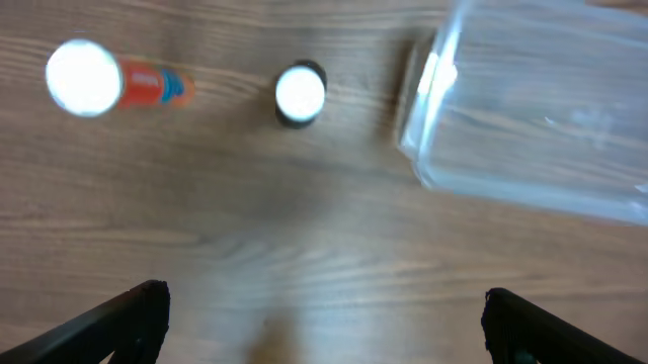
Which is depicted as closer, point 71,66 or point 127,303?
point 127,303

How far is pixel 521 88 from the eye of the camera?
0.313 meters

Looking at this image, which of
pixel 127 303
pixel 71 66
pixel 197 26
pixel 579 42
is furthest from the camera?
pixel 579 42

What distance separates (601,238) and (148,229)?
1.574ft

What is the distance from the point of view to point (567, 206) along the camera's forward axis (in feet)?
1.134

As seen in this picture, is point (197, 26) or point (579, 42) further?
point (579, 42)

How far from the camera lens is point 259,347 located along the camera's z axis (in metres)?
0.362

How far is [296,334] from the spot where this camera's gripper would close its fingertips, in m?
0.299

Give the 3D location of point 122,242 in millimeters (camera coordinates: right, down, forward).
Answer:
(-202, 59, 325)

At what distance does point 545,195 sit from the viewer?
34.1 centimetres

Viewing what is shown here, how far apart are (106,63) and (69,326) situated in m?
0.146

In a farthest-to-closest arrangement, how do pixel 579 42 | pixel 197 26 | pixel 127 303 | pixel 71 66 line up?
1. pixel 579 42
2. pixel 197 26
3. pixel 71 66
4. pixel 127 303

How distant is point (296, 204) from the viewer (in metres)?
0.327

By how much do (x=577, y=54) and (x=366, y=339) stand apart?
1.183 ft

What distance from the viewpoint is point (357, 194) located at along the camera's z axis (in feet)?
1.076

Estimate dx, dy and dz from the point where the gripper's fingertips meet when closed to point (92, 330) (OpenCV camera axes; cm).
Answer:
(-4.6, -0.4, -3.0)

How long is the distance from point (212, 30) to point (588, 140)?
37.8cm

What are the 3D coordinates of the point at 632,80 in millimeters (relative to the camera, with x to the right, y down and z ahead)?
(299, -100, 318)

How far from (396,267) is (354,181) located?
10.6 cm

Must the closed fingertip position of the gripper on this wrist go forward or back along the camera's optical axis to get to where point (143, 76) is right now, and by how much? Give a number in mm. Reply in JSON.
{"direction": "forward", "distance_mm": 103}

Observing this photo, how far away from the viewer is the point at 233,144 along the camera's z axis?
0.309 metres

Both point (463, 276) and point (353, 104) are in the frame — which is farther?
point (463, 276)

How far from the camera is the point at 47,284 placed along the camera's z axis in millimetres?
330

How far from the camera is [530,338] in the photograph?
0.074 metres

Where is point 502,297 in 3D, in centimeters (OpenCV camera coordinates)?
(4.7, 3.0, 8.6)

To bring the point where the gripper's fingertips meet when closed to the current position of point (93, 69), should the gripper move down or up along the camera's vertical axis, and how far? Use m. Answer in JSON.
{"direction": "up", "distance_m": 0.091}

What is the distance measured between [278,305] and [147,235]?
152mm
